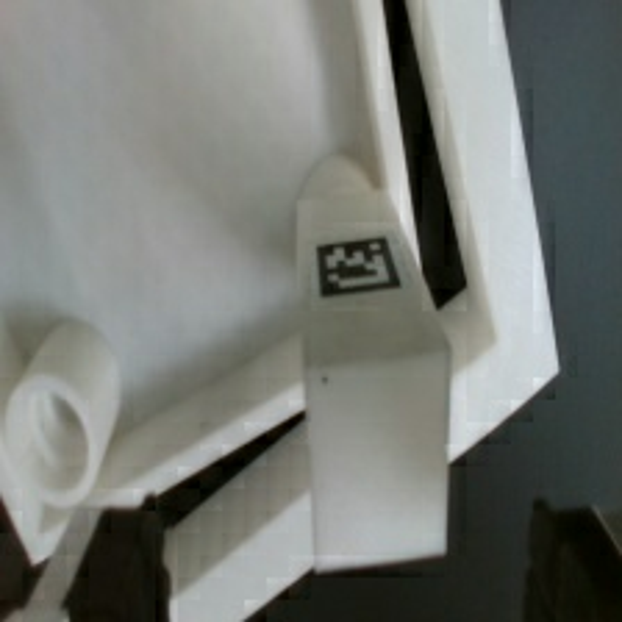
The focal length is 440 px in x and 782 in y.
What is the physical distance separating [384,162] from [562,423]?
12.1 centimetres

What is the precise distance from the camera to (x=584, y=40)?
167mm

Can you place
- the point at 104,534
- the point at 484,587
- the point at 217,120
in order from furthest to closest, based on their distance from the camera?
the point at 484,587, the point at 217,120, the point at 104,534

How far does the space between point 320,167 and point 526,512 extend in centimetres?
14.6

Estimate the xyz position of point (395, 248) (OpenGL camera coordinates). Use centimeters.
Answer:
(2.3, 0.9, -12.3)

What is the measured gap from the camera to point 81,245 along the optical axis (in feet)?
0.57

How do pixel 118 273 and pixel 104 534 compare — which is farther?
pixel 118 273

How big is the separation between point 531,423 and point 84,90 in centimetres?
20.7

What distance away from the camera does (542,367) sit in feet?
0.55

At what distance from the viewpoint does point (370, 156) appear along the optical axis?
17.1 centimetres

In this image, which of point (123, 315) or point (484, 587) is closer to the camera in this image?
point (123, 315)

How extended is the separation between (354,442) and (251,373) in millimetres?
99

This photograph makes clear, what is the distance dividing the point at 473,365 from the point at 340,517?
8.7 centimetres

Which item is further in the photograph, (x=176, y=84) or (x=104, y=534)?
(x=176, y=84)

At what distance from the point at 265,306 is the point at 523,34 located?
117 millimetres

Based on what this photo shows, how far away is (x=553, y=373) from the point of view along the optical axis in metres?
0.17

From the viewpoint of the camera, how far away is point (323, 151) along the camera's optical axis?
17.1cm

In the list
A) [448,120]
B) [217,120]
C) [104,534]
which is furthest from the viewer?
[217,120]

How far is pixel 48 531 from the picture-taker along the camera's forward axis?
17.3cm

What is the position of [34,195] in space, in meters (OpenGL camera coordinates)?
(-0.107, 0.024, -0.168)

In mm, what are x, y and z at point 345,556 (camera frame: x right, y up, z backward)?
(7, -32, -101)

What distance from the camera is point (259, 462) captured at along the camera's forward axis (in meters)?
0.20

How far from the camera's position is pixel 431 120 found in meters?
0.17
